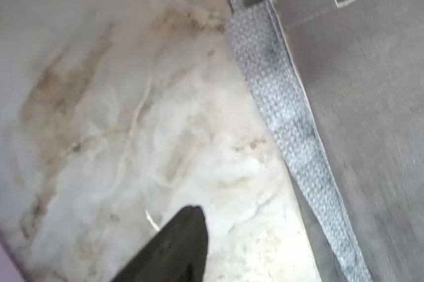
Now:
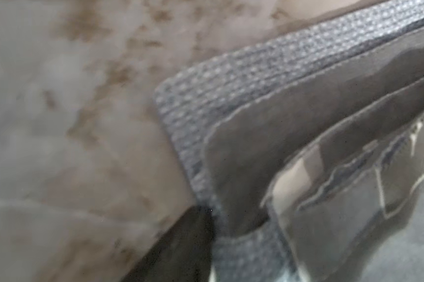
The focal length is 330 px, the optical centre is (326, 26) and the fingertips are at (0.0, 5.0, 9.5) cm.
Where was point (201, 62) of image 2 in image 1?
out of view
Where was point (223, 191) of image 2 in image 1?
out of view
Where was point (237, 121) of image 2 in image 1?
out of view
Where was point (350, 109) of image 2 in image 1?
out of view
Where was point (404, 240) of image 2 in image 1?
[353, 28]
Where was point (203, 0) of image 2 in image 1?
out of view
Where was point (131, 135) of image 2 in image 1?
out of view
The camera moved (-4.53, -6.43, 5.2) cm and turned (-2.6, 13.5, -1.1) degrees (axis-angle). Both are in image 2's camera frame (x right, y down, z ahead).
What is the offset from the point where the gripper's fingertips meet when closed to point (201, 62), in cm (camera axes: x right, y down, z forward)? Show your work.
In image 1: out of view, so can't triangulate
Depth by eye ≈ 8.8 cm
Right of the camera = (x - centre x) * depth / focal length = (201 - 326) * 8.8 / 330 = -3.3 cm
Down from the camera = (y - centre y) * depth / focal length = (62 - 26) * 8.8 / 330 = 1.0 cm
Offset = (right, down, depth) - fingertips = (-3.3, 1.0, 8.8) - (0.0, 5.0, 9.5) = (-3.3, -4.0, -0.7) cm
Between the fingers? no
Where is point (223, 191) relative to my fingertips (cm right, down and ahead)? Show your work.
In image 1: out of view, so can't triangulate
Depth by eye ≈ 8.7 cm
Right of the camera ≈ -2.7 cm
Down from the camera ≈ 4.1 cm
Offset = (right, down, depth) - fingertips = (-2.7, 4.1, 8.7) - (0.0, 5.0, 9.5) = (-2.7, -0.9, -0.8) cm
Between the fingers? maybe
